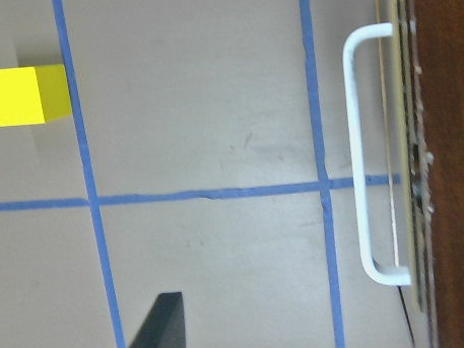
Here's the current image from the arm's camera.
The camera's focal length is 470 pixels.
Gust hitting the white handle on its centre-facing side: would it move right or left in the photo? Answer in JSON.

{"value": "right"}

Numbering the items starting from the image's left edge, which gets number 1, the white handle or the block at pixel (x=26, y=94)? Answer in JSON.

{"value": "the block"}

If you crop this photo from the bottom edge upward, is the white handle the last of the two to be cut away, compared with the block at pixel (x=26, y=94)? Answer in JSON.

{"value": "no"}

Rotating the picture 90 degrees counterclockwise, which would sit farther right, the block at pixel (x=26, y=94) or the white handle? Answer in JSON.

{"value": "the white handle"}

Would shoving the block at pixel (x=26, y=94) rightward bring it closer to the middle of the picture? Answer in JSON.

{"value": "yes"}

